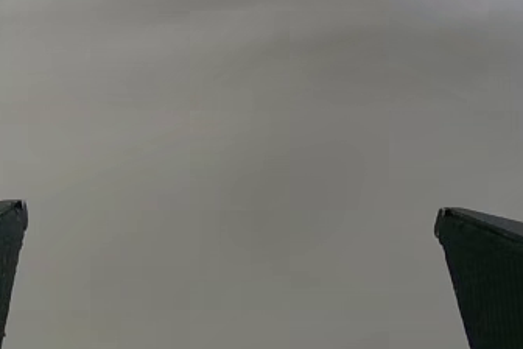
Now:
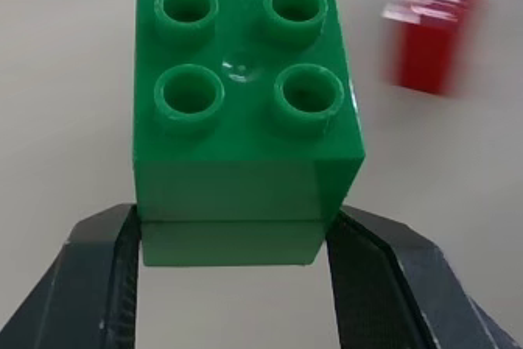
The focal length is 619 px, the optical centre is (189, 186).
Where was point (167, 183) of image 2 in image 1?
moved
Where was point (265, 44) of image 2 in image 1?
moved
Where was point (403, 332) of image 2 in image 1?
on the gripper
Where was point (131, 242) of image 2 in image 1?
on the gripper
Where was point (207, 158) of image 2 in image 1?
moved
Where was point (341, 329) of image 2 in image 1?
on the gripper
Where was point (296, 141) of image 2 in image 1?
moved
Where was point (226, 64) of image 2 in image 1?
moved
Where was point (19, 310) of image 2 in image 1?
on the gripper
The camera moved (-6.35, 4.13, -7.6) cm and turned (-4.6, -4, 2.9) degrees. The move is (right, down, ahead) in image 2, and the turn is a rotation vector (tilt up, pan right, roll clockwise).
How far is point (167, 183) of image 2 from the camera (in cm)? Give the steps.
Same point in image 1: it moved, so can't triangulate
Depth ≈ 9.0 cm
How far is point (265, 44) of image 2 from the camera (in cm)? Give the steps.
Same point in image 1: it moved, so can't triangulate
Depth ≈ 9.4 cm
